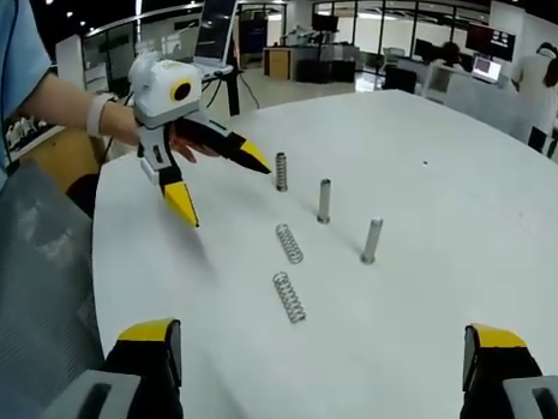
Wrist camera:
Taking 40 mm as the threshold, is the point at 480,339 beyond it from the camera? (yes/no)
yes
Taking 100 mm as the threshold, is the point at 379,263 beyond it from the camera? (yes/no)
yes
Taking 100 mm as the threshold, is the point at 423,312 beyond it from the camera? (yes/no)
yes
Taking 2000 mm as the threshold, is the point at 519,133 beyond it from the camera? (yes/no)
no
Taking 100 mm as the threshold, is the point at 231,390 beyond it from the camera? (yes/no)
yes
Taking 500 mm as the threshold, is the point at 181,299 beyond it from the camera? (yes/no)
no
